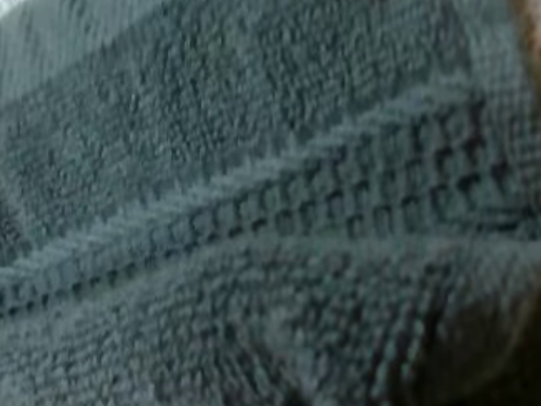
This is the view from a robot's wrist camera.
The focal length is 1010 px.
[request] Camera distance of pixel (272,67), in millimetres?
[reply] Pixel (272,67) sits about 143 mm away.
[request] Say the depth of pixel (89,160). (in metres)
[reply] 0.167 m or so.
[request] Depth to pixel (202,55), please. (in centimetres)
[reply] Looks like 15.0 cm.
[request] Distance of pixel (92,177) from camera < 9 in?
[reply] Yes
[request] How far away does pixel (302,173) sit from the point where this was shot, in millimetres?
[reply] 143 mm, roughly.
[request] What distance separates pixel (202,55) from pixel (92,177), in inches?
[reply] About 1.2 in.
